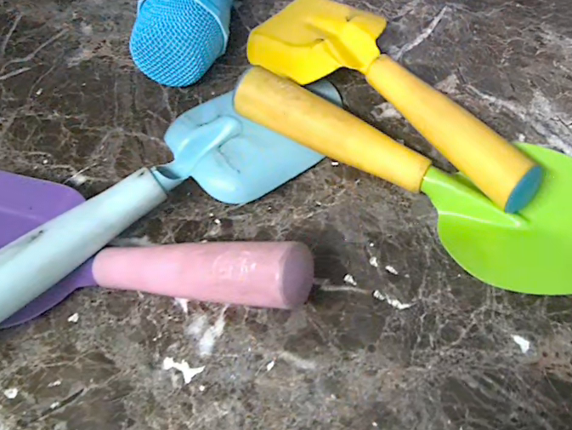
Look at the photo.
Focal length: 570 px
Q1. How far does the surface at <454, 373> lie from the point of view of this shot?
A1. Looks like 0.231 meters.

Q2. Given 0.15 meters, is the surface at <409, 244> nearer the camera than that? Return a boolean.
A2. false

Q3. Please report the distance between the lens and the surface at <41, 188>.
A3. Around 0.332 meters.

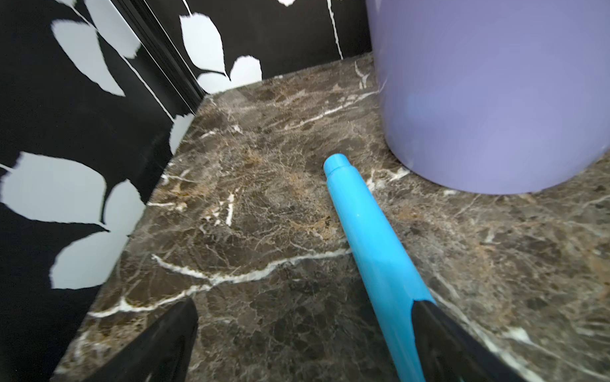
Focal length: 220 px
Q4. How far does the surface at <532, 54> lie from the point of view of this shot?
A4. Looks like 0.099 meters.

Q5. Given 0.2 meters, is the surface at <179, 153> nearer the camera than that? Return a boolean.
A5. false

Q6. Please report the distance between the lens and the surface at <351, 58>.
A6. Around 0.348 meters.

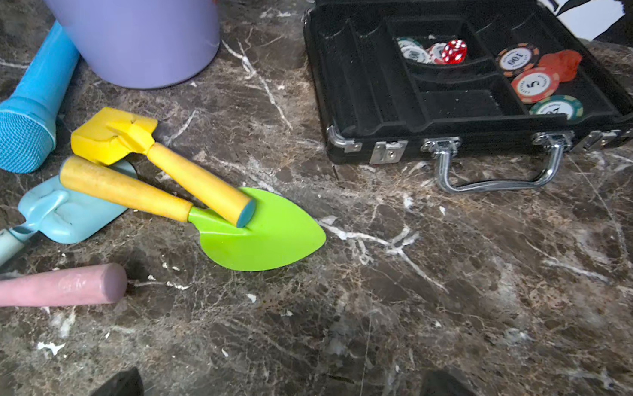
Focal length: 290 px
Q7. How far does the surface at <284, 370> lie from the point of view of this shot?
A7. Looks like 0.191 meters.

Q8. Given 0.1 meters, is the surface at <435, 295> nearer the camera than that? Return a boolean.
A8. false

Q9. Please report the distance between the lens and the surface at <566, 8>.
A9. Around 0.467 meters.

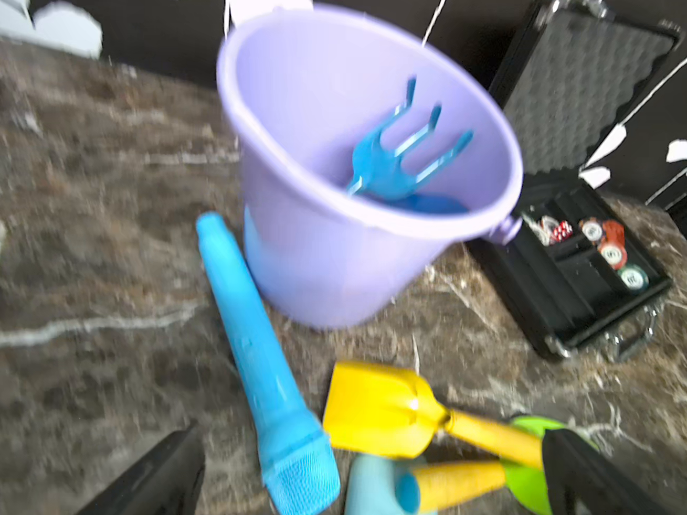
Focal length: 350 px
Q10. How far does the surface at <52, 340> lie from the point of view of this shot?
A10. Looks like 0.267 meters.

Q11. Given 0.24 meters, is the surface at <340, 324> nearer the camera than that? Return a boolean.
A11. false

Q12. Please report the distance between the lens and the surface at <353, 446>.
A12. Around 0.273 meters.

